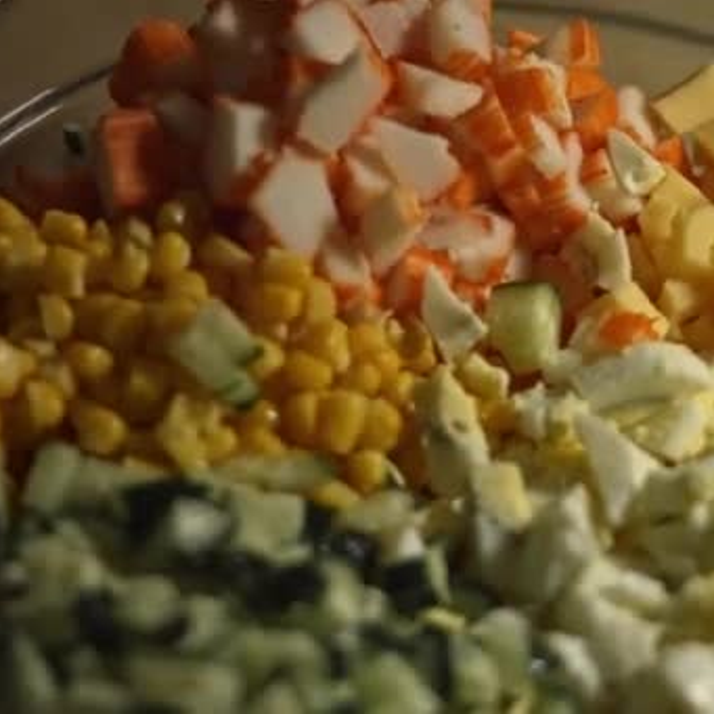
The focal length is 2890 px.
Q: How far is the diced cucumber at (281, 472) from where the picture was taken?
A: 36.9 cm.
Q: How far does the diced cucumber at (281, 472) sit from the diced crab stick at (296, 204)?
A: 3.8 cm.
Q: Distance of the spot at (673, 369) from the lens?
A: 38.2 cm.
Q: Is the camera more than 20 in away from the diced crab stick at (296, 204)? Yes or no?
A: No.
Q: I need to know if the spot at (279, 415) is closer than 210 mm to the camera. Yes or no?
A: No.
